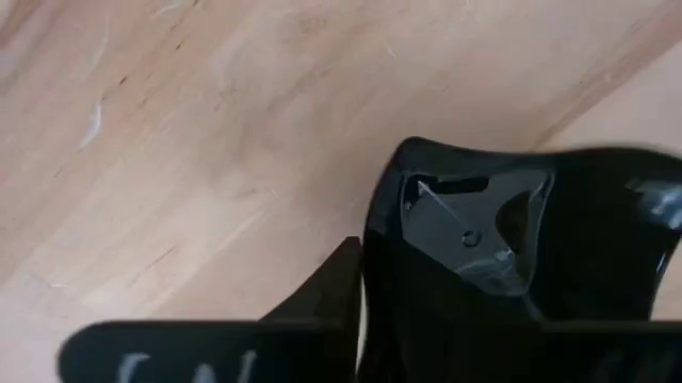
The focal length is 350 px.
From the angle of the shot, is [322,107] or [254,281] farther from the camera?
[254,281]

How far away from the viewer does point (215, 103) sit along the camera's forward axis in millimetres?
105

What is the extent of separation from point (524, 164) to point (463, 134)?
0.85 inches

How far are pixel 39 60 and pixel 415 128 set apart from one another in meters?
0.11

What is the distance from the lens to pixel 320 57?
10.1cm

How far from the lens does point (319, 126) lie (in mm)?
109

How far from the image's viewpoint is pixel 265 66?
0.10 metres

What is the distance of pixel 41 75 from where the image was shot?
99 mm

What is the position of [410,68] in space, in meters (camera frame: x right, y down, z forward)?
(0.020, -0.038, 0.104)

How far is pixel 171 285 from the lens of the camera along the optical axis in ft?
0.42

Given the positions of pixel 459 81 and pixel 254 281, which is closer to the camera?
pixel 459 81

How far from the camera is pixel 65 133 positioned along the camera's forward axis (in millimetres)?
106

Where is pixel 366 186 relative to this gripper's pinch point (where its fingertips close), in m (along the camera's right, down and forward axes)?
(-0.003, -0.022, 0.008)

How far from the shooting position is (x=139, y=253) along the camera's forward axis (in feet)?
0.41

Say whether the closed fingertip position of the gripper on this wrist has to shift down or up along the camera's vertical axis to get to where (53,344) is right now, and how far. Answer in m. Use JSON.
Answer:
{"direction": "down", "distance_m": 0.041}

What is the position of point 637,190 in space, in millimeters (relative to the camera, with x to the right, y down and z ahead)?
(97, -1, 113)

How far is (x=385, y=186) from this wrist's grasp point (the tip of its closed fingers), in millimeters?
22

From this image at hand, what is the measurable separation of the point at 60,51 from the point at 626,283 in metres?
0.20

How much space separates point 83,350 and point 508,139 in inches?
4.67

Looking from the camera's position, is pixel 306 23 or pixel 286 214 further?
pixel 286 214

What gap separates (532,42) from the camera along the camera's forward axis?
102 millimetres

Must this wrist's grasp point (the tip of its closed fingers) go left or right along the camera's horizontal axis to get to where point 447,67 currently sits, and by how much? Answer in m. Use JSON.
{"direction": "right", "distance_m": 0.021}

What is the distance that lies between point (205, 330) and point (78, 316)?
13.7cm

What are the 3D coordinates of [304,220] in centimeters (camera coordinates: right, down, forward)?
(-1.4, 0.9, 12.2)

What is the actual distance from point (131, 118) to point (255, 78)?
0.133 feet
